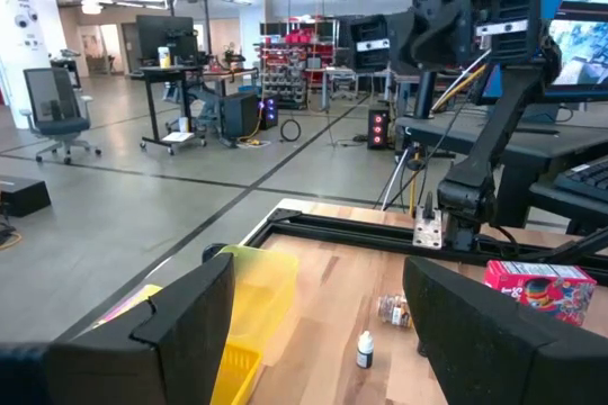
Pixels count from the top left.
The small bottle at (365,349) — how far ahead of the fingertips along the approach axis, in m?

~0.253 m

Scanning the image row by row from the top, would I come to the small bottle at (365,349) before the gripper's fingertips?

no

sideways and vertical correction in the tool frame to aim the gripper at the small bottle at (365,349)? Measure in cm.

right by 8.2 cm, down by 25.3 cm

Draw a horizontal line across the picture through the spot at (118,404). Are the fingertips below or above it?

above

